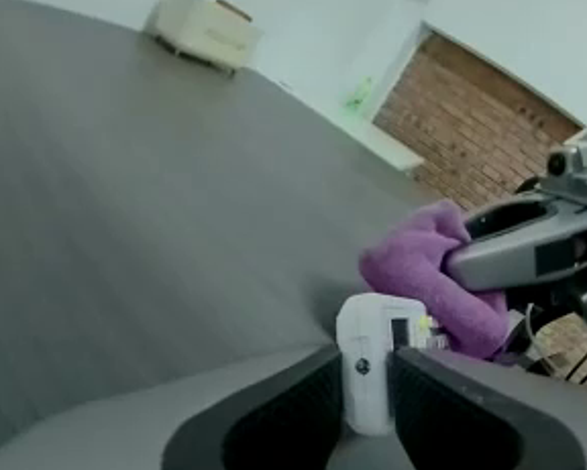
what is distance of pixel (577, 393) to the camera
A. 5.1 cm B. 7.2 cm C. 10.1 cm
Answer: A.
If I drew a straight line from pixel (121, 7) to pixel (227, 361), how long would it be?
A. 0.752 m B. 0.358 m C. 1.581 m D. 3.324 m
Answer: A.
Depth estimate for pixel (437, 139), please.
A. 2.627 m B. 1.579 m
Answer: B.
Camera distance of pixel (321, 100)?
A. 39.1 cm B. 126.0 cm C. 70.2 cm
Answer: B.
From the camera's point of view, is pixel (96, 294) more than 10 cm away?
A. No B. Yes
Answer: B.
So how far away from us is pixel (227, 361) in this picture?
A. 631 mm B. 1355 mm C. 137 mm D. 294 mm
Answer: C.
